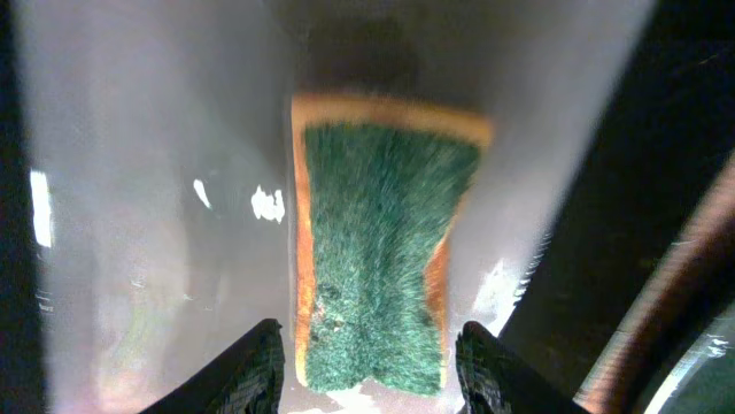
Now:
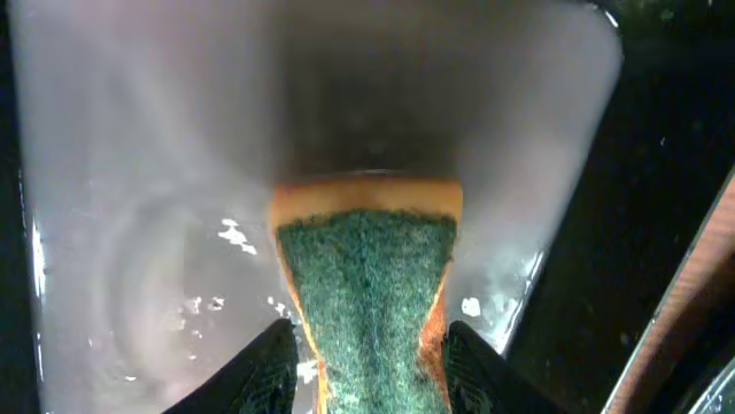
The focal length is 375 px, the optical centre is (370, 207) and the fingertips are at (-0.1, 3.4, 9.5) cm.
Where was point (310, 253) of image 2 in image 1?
[336, 159]
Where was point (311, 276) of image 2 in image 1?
[331, 185]
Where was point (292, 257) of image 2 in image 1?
[315, 160]
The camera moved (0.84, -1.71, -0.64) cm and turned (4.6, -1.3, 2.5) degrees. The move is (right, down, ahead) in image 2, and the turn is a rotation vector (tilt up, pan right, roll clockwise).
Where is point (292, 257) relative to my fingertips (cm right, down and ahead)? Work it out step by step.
Same point in image 1: (315, 160)
Lens distortion: small
Without the rotation = (315, 160) rotated by (-4.6, 1.3, -2.5) degrees = (323, 193)
Parallax in y = 193 − 257 = -64 px
Pixels from centre = 193 − 207 = -14 px
Depth = (focal length × move down − pixels from centre × move ahead) / parallax = (375 × (-1.71) − (-14) × (-0.64)) / (-64) = (-641.25 − 8.96) / (-64) = -650.21 / (-64) = 10.2 cm
Right of the camera = (x − centre x) × depth / focal length = (292 − 370) × 10.2 / 375 = -2.1 cm
Down from the camera = (y − centre y) × depth / focal length = (257 − 207) × 10.2 / 375 = 1.4 cm
Offset = (right, down, depth) − fingertips = (-2.1, 1.4, 10.2) − (-0.1, 3.4, 9.5) = (-2.0, -2.0, 0.7) cm
If I closed now, would that point be between the fingertips? maybe
